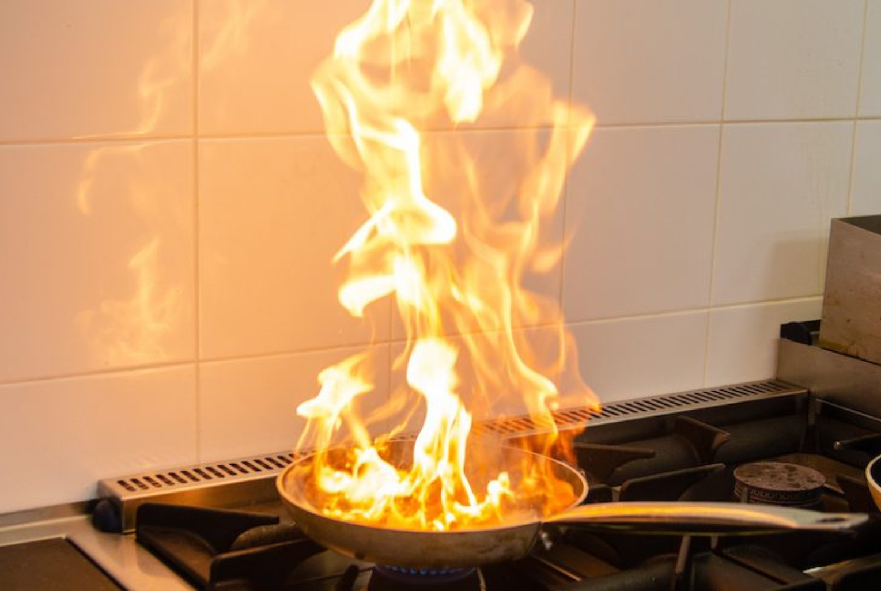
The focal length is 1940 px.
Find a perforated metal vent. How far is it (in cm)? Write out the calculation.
Location: (267, 466)
Edge pixels: (103, 497), (796, 387)
Apparent span = √((796 - 103)² + (497 - 387)²) = 702 px
True span ≈ 71.5 cm
Depth = focal length · true span / apparent span = 1940 · 71.5 / 702 = 197.6 cm
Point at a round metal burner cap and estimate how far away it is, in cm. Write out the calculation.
Location: (778, 484)
Edge pixels: (734, 480), (822, 487)
Apparent span = √((822 - 734)² + (487 - 480)²) = 88 px
True span ≈ 9.3 cm
Depth = focal length · true span / apparent span = 1940 · 9.3 / 88 = 205.0 cm
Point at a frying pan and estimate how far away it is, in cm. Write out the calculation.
Location: (531, 529)
Edge pixels: (298, 525), (866, 516)
Apparent span = √((866 - 298)² + (525 - 516)²) = 568 px
True span ≈ 48.9 cm
Depth = focal length · true span / apparent span = 1940 · 48.9 / 568 = 167.0 cm
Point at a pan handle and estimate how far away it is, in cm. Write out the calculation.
Location: (701, 518)
Edge pixels: (545, 518), (865, 518)
Apparent span = 865 - 545 = 320 px
True span ≈ 26.4 cm
Depth = focal length · true span / apparent span = 1940 · 26.4 / 320 = 160.1 cm
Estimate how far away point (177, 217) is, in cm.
194.6
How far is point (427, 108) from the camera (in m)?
2.069
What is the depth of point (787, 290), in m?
2.429
